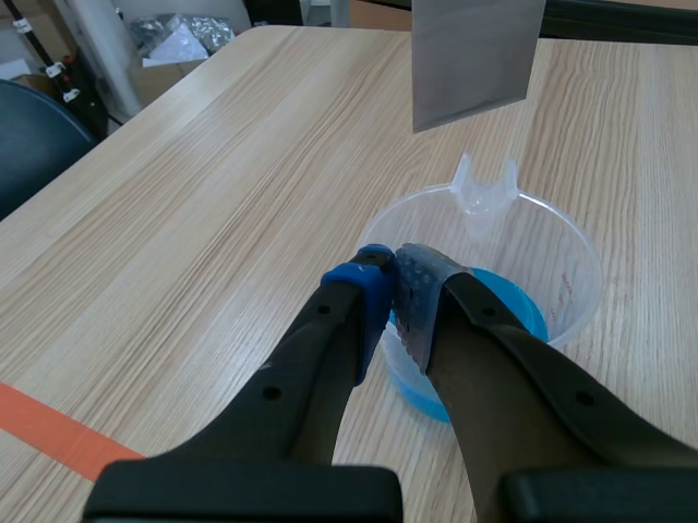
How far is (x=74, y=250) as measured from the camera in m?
0.33

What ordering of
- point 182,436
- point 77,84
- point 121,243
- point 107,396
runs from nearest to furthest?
point 182,436
point 107,396
point 121,243
point 77,84

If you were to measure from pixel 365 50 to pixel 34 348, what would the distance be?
44.8 cm

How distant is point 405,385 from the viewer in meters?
0.20

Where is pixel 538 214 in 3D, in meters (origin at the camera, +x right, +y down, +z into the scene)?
(0.080, -0.024, 0.184)

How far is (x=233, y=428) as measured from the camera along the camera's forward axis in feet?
0.20

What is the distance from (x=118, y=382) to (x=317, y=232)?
158mm

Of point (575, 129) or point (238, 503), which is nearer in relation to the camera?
point (238, 503)

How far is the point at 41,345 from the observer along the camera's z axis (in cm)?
27.0

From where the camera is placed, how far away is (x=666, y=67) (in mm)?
411

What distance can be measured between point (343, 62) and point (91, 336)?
390 mm

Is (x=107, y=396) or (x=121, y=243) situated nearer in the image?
(x=107, y=396)

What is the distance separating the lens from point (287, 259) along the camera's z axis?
29.8 cm

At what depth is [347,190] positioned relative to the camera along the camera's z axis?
1.118 feet

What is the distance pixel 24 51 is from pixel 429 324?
7.658ft

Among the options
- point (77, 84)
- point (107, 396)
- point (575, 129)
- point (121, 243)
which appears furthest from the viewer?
point (77, 84)

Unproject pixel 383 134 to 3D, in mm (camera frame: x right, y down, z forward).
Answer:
(28, -122, 387)

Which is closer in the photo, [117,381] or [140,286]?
[117,381]

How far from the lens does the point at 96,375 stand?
25.2cm

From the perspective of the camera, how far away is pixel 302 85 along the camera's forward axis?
46.6 centimetres

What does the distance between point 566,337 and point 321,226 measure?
20.3 centimetres

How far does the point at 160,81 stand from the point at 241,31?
1.730 ft

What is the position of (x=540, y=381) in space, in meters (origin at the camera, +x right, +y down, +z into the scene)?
(0.030, 0.018, 0.069)
